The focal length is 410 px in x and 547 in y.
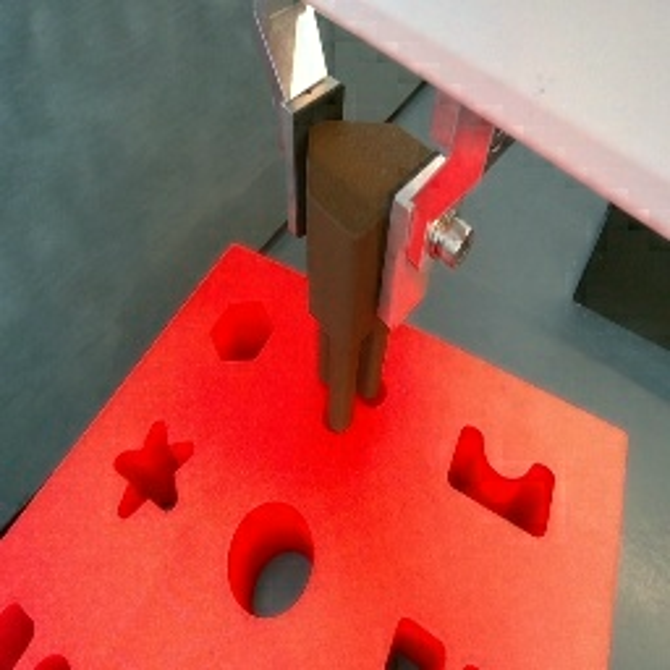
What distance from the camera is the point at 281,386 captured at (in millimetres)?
209

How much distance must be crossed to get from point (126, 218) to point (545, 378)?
285 millimetres

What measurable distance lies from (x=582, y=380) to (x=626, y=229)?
7.4 cm

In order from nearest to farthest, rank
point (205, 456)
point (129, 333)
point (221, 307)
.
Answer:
point (205, 456), point (221, 307), point (129, 333)

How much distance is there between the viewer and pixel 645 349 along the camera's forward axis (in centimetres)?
26.8

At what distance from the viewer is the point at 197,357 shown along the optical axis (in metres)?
0.222

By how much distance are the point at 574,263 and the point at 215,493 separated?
286 millimetres

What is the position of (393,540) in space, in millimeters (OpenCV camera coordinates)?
(28, 63, 169)

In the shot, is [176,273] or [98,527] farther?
[176,273]

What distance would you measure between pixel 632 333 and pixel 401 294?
9.31 inches

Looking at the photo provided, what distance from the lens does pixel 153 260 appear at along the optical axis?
278 mm

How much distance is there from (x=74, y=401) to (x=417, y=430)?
0.205 metres

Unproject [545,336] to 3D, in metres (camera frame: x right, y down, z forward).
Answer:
(0.149, -0.001, 0.278)

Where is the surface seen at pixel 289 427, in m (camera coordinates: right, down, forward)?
(-0.018, 0.032, 0.197)

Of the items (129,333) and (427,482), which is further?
(129,333)

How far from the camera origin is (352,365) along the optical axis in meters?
0.155

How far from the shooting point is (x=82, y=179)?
0.843ft

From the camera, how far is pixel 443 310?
0.294m

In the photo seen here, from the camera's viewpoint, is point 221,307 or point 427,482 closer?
point 427,482

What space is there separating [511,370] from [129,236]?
0.260 metres

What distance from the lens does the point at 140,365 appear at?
0.222m

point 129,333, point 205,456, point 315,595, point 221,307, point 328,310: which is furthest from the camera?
point 129,333

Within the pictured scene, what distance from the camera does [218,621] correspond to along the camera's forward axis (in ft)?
0.517
